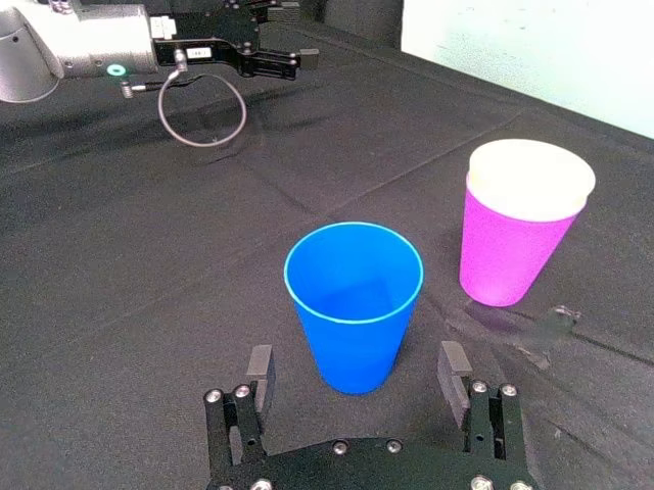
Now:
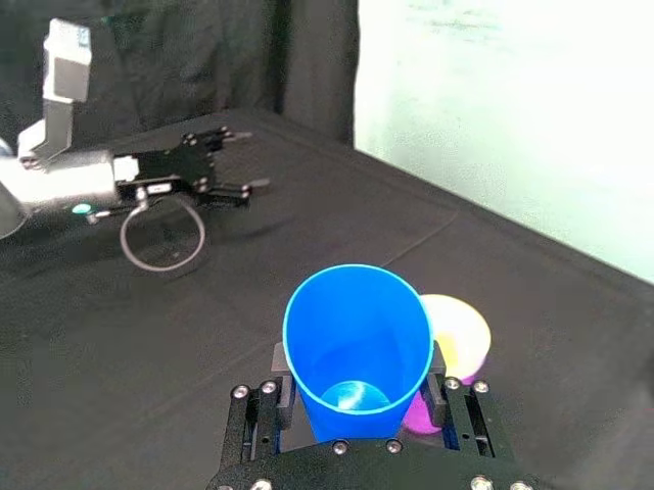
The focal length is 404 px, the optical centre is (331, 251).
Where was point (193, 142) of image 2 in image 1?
[236, 7]
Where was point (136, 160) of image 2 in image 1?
[174, 21]
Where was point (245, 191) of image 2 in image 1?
[293, 58]
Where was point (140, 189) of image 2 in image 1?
[179, 51]
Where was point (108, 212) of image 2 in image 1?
[145, 86]
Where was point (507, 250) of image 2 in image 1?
[582, 143]
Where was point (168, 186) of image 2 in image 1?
[208, 51]
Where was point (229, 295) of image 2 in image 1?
[272, 176]
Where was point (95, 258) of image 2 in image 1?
[132, 143]
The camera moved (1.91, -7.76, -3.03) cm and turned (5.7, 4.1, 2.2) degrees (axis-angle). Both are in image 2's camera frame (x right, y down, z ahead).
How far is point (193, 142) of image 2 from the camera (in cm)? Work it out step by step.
Same point in image 1: (236, 7)
Lens distortion: small
Corrected for the turn = (236, 7) rotated by (-5.7, -4.1, -2.2) degrees = (202, 59)
Disparity in y = 59 - 142 = -83 px
Pixels from centre = 59 - 251 = -192 px
Depth = (focal length × move down - pixels from centre × move ahead) / disparity = (404 × (-7.76) - (-192) × (-3.03)) / (-83) = (-3135.04 - 581.76) / (-83) = -3716.8 / (-83) = 44.8 cm
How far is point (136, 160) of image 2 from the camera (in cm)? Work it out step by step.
Same point in image 1: (174, 21)
Lens distortion: small
Corrected for the turn = (174, 21) rotated by (-5.7, -4.1, -2.2) degrees = (141, 72)
Disparity in y = 72 - 160 = -88 px
Pixels from centre = 72 - 251 = -179 px
Depth = (focal length × move down - pixels from centre × move ahead) / disparity = (404 × (-7.76) - (-179) × (-3.03)) / (-88) = (-3135.04 - 542.37) / (-88) = -3677.41 / (-88) = 41.8 cm
